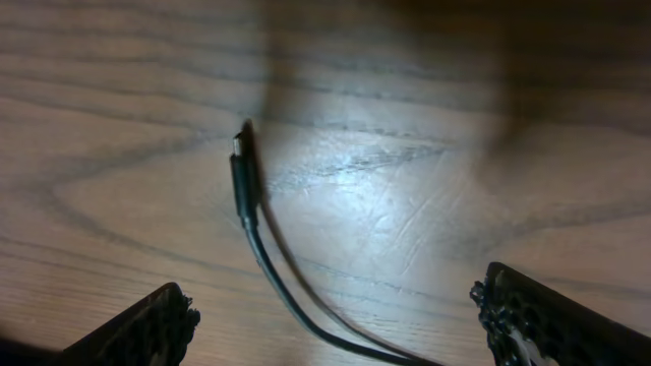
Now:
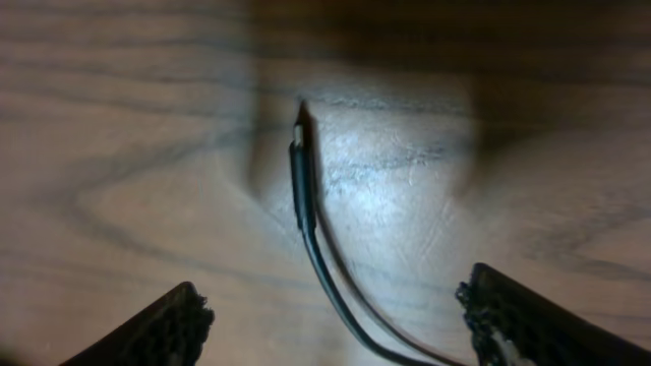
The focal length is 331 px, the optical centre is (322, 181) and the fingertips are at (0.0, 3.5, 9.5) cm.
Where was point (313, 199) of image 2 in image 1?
[256, 200]
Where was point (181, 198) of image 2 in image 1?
[147, 194]
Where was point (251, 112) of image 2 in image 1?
[200, 122]
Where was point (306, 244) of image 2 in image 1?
[250, 241]
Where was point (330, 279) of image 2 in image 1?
[276, 274]
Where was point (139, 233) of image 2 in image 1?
[112, 224]
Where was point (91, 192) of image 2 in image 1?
[65, 187]
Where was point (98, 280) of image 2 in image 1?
[76, 263]
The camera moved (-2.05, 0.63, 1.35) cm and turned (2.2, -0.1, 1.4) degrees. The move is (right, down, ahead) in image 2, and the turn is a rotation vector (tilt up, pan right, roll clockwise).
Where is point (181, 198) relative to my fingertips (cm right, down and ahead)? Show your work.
Match in image 1: (147, 194)
Lens distortion: small
With the camera's turn undone = (147, 194) rotated by (-2.2, 0.1, -1.4) degrees = (148, 211)
Disparity in x = 148 - 181 = -33 px
Pixels from centre = 148 - 322 = -174 px
Depth = (focal length * move right - pixels from centre * move ahead) / disparity = (331 * (-2.05) - (-174) * 1.35) / (-33) = (-678.55 - (-234.9)) / (-33) = -443.65 / (-33) = 13.4 cm
Right of the camera = (x - centre x) * depth / focal length = (181 - 322) * 13.4 / 331 = -5.7 cm
Down from the camera = (y - centre y) * depth / focal length = (198 - 181) * 13.4 / 331 = 0.7 cm
From the fingertips = (right, down, depth) - fingertips = (-5.7, 0.7, 13.4) - (0.0, 3.5, 9.5) = (-5.7, -2.8, 3.9) cm
Between the fingers? no
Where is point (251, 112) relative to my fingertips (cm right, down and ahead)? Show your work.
Match in image 1: (200, 122)
Lens distortion: small
With the camera's turn undone = (200, 122) rotated by (-2.2, 0.1, -1.4) degrees = (200, 138)
Disparity in x = 200 - 251 = -51 px
Pixels from centre = 200 - 322 = -122 px
Depth = (focal length * move right - pixels from centre * move ahead) / disparity = (331 * (-2.05) - (-122) * 1.35) / (-51) = (-678.55 - (-164.7)) / (-51) = -513.85 / (-51) = 10.1 cm
Right of the camera = (x - centre x) * depth / focal length = (251 - 322) * 10.1 / 331 = -2.2 cm
Down from the camera = (y - centre y) * depth / focal length = (112 - 181) * 10.1 / 331 = -2.1 cm
From the fingertips = (right, down, depth) - fingertips = (-2.2, -2.1, 10.1) - (0.0, 3.5, 9.5) = (-2.2, -5.6, 0.6) cm
Between the fingers? no
